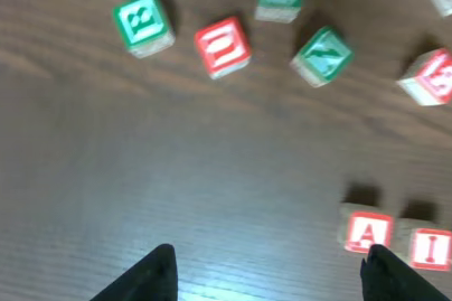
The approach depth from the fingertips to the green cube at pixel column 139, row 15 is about 0.184 metres.
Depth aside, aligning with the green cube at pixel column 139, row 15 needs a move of 0.087 metres to the left and 0.038 metres up.
